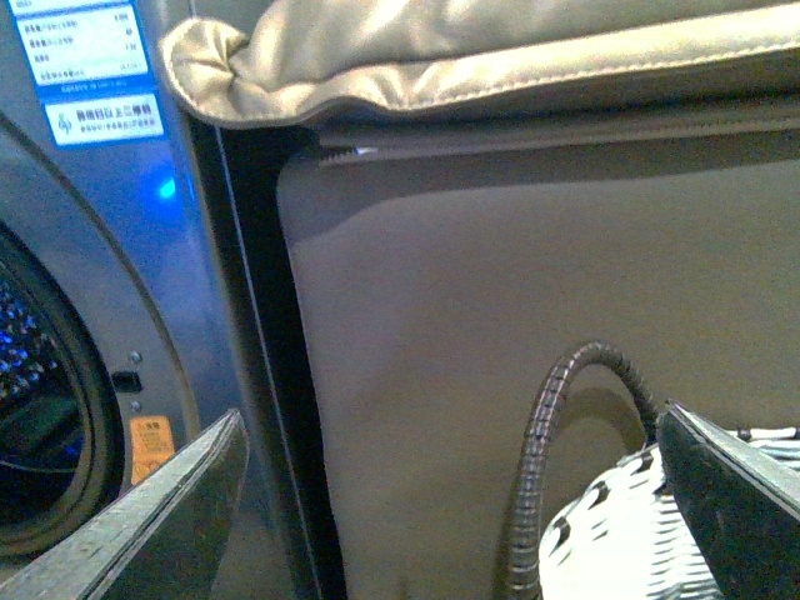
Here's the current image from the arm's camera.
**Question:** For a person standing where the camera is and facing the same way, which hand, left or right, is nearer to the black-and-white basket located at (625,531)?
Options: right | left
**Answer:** right

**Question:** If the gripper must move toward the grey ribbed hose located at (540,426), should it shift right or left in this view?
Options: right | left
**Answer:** right

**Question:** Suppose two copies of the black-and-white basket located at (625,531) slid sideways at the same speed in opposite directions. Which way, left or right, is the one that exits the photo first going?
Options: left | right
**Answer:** right

